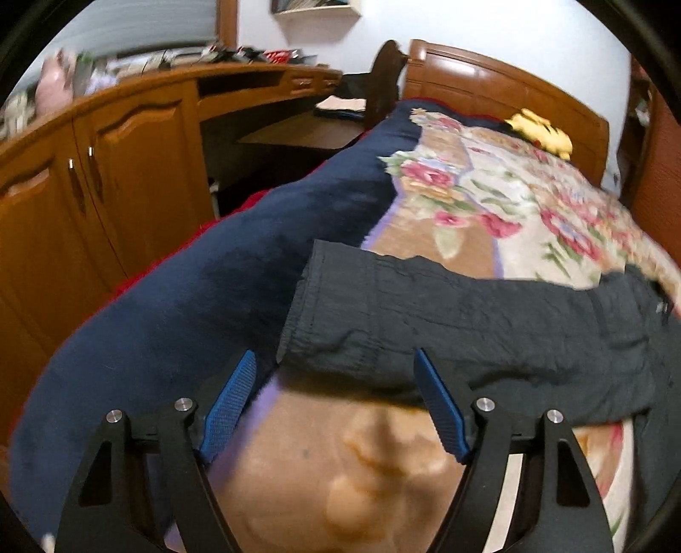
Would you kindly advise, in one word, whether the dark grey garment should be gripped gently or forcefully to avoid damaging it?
Gently
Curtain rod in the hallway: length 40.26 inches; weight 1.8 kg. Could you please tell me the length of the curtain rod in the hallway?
40.26 inches
What's the camera depth reading for the navy cover at x=170, y=306?
The depth is 15.4 centimetres.
Could you work out the distance between the cuff at x=311, y=332 and the navy cover at x=170, y=306?
Roughly 10.2 centimetres in a straight line.
how far away is point x=387, y=373 from point x=253, y=168
It comes to 101.7 centimetres.
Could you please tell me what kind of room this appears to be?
It appears to be a bedroom.
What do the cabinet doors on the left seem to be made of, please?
They seem to be made of varnished brown wood.
